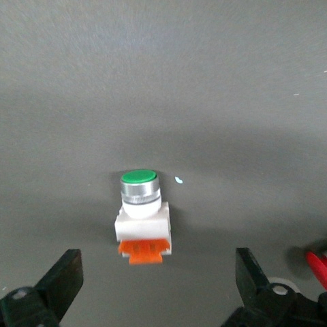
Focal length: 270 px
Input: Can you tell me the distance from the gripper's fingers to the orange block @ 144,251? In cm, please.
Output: 2.5
